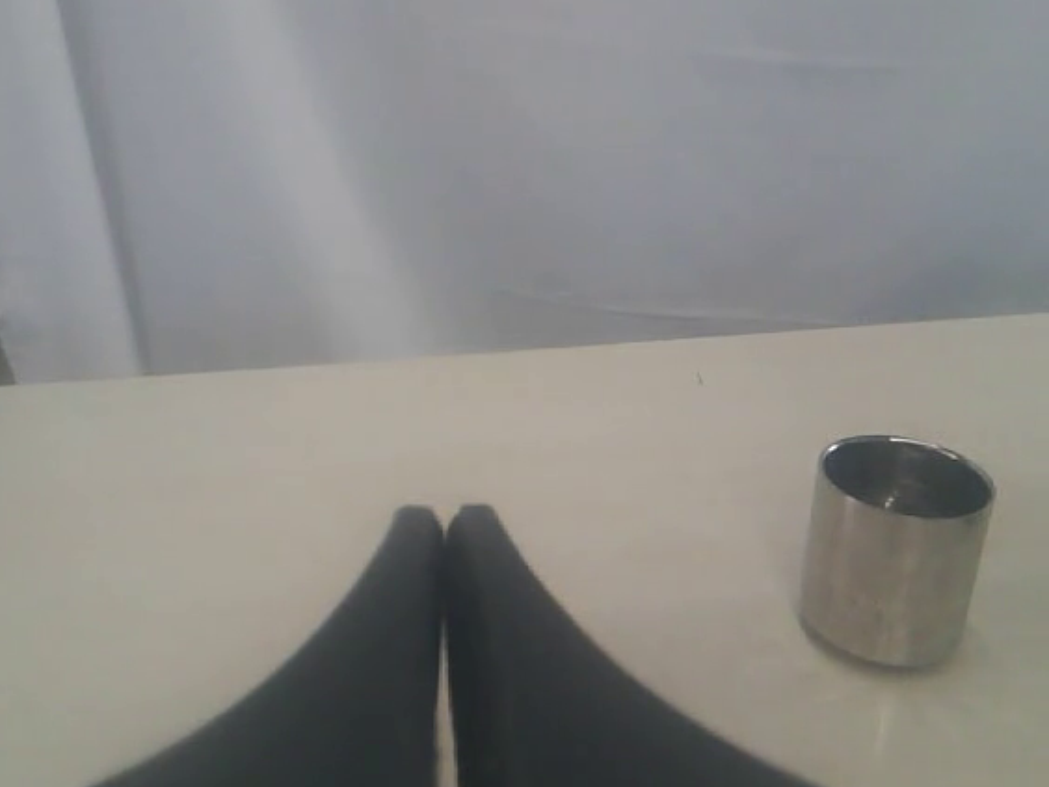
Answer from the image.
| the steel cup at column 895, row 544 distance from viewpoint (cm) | 39.9 |
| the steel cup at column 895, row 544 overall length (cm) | 10.8 |
